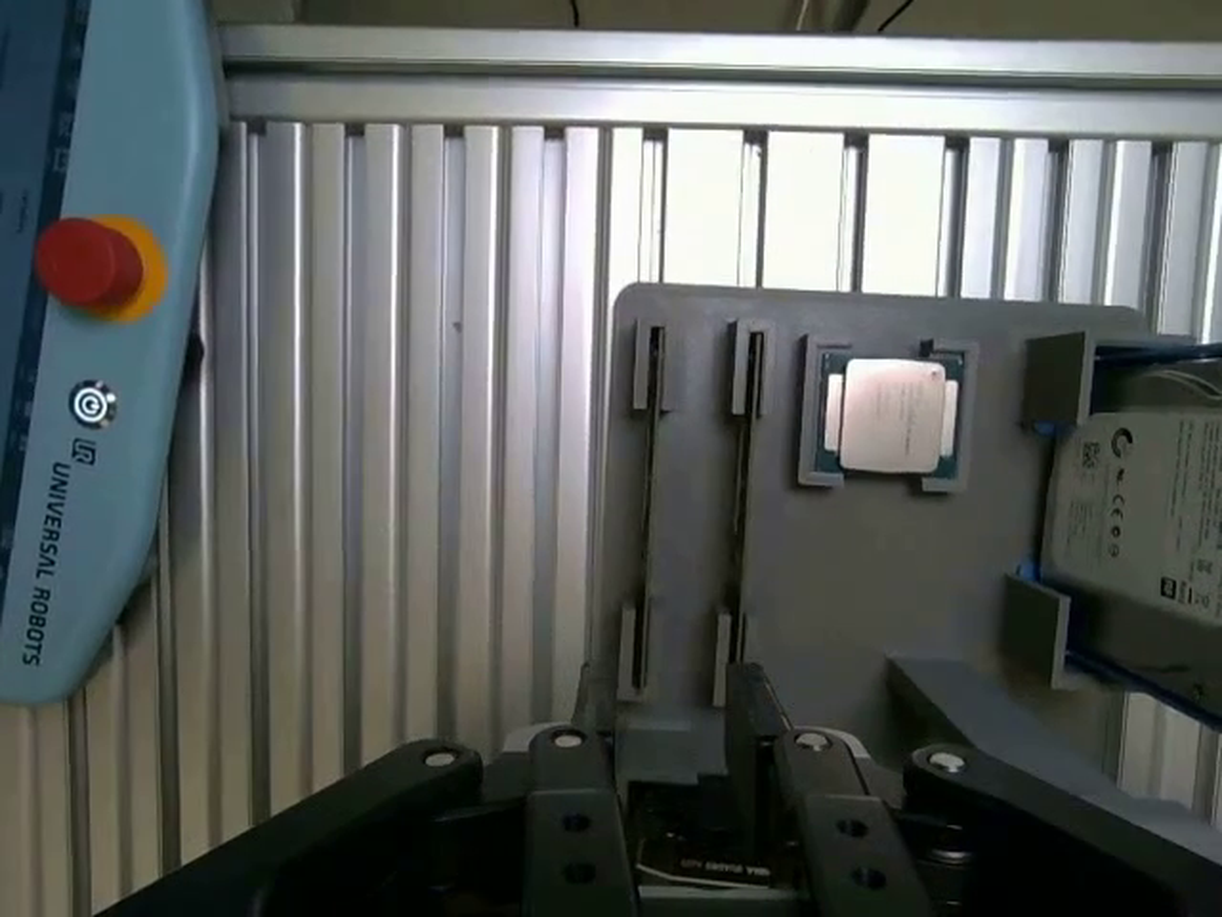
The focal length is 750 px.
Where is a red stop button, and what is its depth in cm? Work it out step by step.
Location: (86, 262)
Opposite edges: (88, 220), (88, 308)
Apparent span = 308 − 220 = 88 px
True span ≈ 2.9 cm
Distance from the camera = focal length × true span / apparent span = 750 × 2.9 / 88 = 24.7 cm
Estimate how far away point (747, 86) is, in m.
0.299
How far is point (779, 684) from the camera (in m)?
0.303
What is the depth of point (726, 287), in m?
0.295
